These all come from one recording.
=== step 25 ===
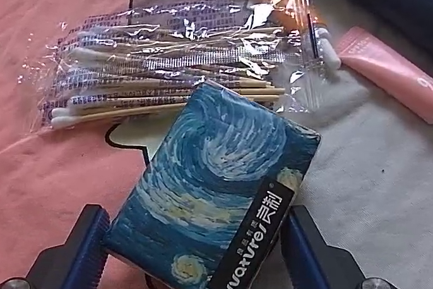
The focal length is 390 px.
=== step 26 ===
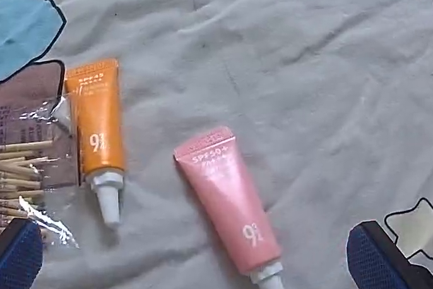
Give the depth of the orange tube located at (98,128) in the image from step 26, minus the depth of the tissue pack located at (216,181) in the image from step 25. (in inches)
1.4 in
